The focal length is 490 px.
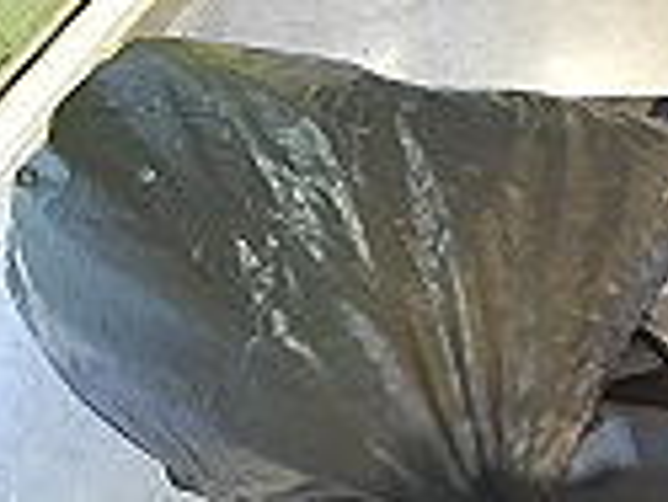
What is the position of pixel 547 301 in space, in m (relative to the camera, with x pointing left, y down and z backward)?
(-0.058, 0.014, -0.132)

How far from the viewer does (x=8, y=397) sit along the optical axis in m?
0.667

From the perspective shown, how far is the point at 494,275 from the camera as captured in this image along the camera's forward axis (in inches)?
5.25

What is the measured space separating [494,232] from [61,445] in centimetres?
73.1

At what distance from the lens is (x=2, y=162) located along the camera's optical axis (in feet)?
2.233

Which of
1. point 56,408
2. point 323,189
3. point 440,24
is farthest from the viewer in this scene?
point 440,24

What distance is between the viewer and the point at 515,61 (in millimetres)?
868

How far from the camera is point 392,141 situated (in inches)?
6.21

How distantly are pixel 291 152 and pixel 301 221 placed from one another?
2.7cm

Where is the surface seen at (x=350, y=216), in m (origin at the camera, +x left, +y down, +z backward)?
(-0.005, -0.010, -0.146)

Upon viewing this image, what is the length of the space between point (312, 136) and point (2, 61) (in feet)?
2.362

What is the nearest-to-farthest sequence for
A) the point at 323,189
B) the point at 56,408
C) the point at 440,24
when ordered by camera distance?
the point at 323,189
the point at 56,408
the point at 440,24

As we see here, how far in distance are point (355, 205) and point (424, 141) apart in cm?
3.3

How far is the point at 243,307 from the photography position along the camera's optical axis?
14.8 centimetres

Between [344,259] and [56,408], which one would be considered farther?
[56,408]

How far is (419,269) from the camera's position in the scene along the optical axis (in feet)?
0.442

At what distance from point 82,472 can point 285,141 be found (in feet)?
2.276

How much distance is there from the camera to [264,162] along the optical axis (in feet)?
0.540

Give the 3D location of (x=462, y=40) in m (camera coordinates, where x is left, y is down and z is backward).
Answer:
(-0.232, -0.382, -0.875)

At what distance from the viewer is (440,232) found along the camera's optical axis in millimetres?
139

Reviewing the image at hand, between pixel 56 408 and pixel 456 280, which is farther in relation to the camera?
pixel 56 408

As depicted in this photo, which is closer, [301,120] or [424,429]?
[424,429]

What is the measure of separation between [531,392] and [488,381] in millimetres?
11
